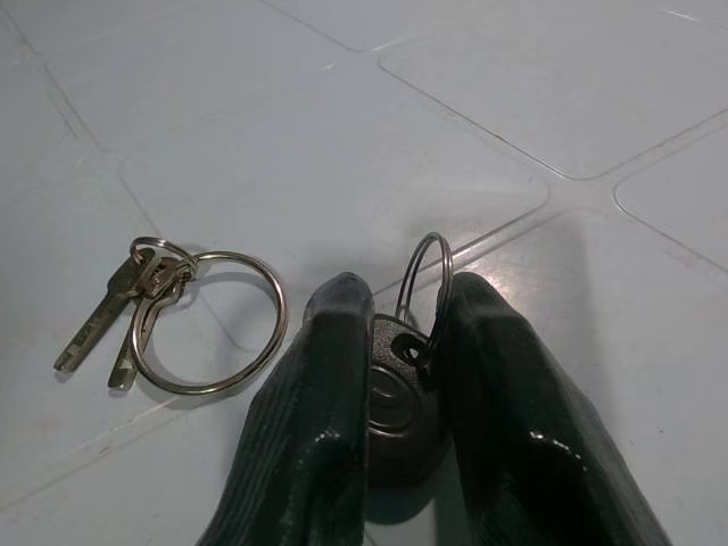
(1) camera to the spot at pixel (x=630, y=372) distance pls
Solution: Approx. 3.9 in.
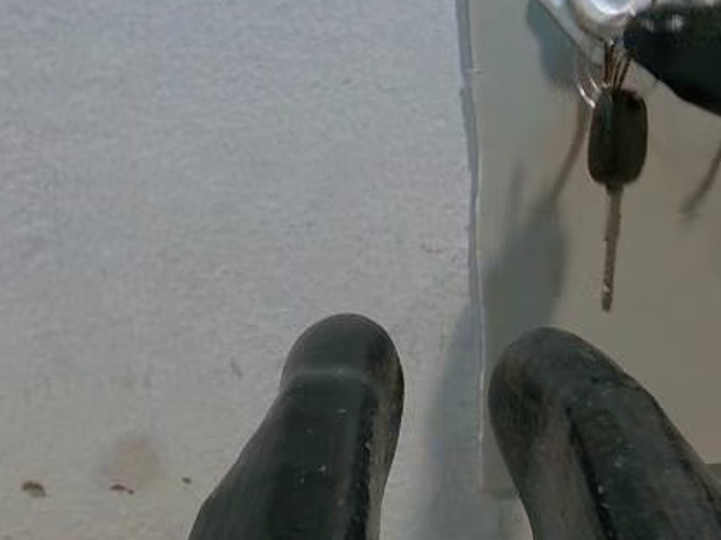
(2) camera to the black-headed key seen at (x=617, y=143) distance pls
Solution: Approx. 9.6 in.
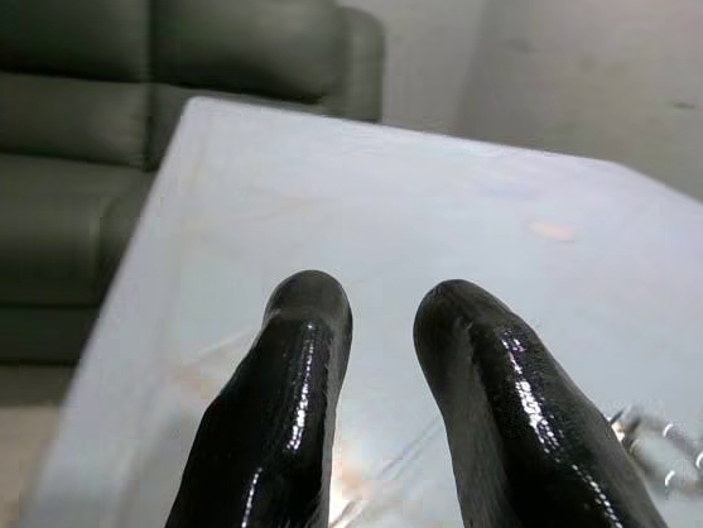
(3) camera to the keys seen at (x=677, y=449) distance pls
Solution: Approx. 10.1 in.
